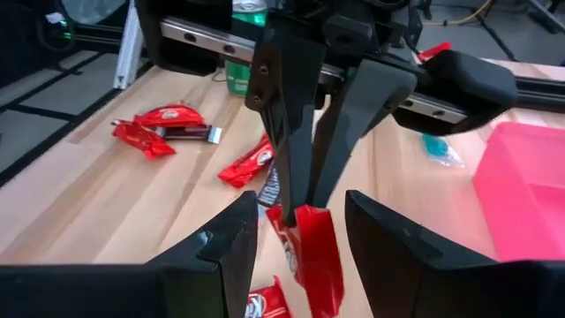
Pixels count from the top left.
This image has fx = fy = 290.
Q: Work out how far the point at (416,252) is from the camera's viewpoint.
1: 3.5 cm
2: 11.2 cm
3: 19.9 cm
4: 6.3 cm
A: 4
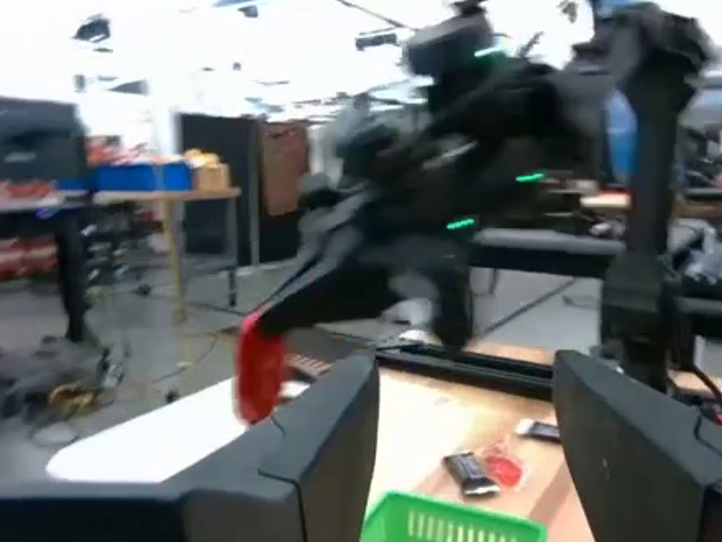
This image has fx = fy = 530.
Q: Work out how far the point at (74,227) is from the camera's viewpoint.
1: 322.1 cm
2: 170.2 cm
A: 1
